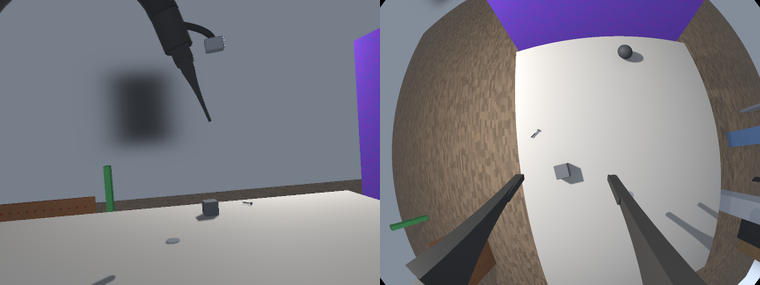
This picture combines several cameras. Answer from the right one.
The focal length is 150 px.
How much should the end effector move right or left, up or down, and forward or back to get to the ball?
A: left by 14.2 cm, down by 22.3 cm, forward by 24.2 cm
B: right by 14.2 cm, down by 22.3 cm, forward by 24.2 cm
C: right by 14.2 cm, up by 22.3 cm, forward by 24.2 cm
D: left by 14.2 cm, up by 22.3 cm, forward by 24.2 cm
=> C: right by 14.2 cm, up by 22.3 cm, forward by 24.2 cm
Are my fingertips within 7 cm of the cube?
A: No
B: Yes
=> A: No
